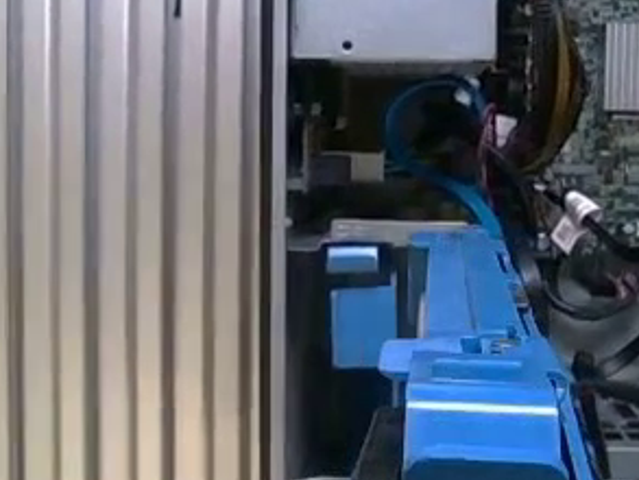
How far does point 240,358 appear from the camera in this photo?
44.8cm

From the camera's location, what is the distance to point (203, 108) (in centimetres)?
43.5

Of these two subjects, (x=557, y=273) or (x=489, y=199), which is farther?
(x=557, y=273)

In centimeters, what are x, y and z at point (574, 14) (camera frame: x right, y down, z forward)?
(11.9, -10.5, 38.6)

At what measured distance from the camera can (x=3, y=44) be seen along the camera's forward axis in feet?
1.436

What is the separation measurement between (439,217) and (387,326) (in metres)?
0.066

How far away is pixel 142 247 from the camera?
0.446 metres

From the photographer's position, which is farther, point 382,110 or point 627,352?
point 627,352

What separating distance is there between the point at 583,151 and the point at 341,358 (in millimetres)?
182

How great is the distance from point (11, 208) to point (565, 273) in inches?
10.98

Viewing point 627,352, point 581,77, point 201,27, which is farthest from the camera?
point 201,27

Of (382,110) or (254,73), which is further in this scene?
(254,73)

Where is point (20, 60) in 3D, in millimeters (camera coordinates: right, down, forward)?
(-150, -91, 441)

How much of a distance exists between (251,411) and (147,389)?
0.178 ft

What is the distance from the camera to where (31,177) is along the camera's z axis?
445 mm

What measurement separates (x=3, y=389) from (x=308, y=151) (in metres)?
0.253

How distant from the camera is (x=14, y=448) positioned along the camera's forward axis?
0.467m

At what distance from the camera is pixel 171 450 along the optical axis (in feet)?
1.502

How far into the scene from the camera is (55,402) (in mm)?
460

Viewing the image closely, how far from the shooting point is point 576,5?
15.19 inches

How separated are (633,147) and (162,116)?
231 mm

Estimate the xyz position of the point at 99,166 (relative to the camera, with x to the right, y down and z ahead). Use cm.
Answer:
(-11.0, -3.7, 44.2)

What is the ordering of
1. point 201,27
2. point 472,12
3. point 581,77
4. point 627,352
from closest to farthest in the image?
1. point 472,12
2. point 581,77
3. point 627,352
4. point 201,27
